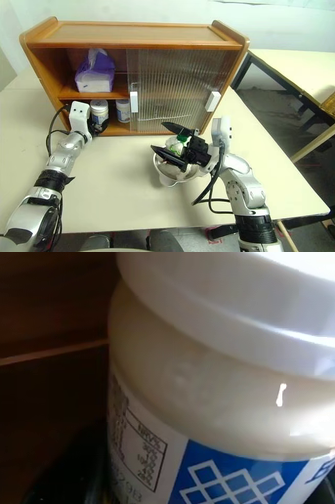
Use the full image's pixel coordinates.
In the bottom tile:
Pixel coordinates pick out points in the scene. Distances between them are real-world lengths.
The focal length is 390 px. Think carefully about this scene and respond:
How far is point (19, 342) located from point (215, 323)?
15.2cm

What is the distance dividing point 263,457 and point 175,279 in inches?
1.24

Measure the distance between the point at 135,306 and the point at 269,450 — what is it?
31 millimetres

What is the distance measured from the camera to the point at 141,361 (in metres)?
0.062

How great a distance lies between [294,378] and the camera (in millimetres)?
56

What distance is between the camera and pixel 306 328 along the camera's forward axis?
1.99 inches

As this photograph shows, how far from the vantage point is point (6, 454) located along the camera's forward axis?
0.140 m

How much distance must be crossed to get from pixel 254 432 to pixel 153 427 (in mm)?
17

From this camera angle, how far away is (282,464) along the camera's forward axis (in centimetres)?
6.4

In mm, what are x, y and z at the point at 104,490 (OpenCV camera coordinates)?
(-16, 28, 95)

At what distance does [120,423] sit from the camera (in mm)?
73

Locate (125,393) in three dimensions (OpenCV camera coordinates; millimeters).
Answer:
(-7, 3, 67)

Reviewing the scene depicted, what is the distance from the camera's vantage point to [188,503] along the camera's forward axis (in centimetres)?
7.4

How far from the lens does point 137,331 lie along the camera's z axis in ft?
0.202
